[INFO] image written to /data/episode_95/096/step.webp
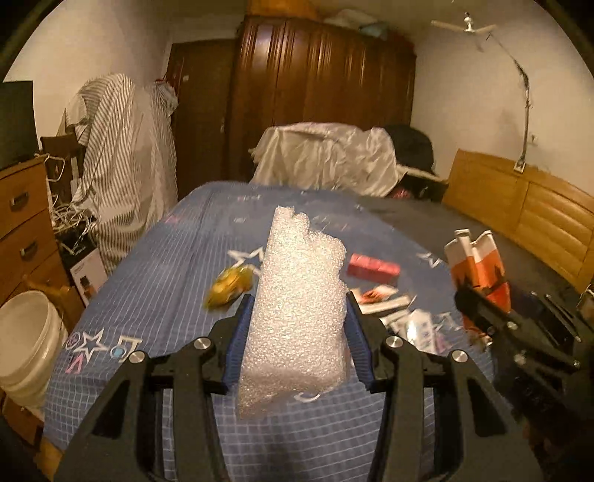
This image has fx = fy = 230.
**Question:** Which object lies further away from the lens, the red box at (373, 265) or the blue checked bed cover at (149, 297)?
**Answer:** The more distant is the red box.

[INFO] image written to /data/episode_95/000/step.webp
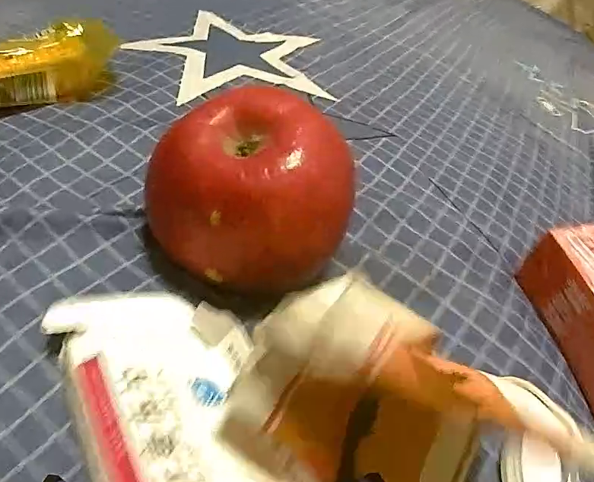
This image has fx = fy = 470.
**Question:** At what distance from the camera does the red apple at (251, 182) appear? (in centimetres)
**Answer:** 16.1cm, roughly.

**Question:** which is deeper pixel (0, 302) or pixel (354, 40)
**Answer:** Pixel (354, 40) is further.

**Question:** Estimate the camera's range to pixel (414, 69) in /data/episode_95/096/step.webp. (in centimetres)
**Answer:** About 174.3cm from the camera.

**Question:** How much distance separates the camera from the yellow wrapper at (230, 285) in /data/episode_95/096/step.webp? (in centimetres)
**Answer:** That's 38.2cm.

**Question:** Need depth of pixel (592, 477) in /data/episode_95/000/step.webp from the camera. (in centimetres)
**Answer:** 16.4cm.

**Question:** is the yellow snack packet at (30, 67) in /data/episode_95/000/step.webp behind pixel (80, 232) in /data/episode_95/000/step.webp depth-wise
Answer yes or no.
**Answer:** yes

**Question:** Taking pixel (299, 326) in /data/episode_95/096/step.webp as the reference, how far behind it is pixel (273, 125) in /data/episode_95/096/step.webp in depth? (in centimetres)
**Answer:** 175.8cm.

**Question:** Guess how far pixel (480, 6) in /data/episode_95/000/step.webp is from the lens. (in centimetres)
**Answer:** I'd estimate 61.9cm.

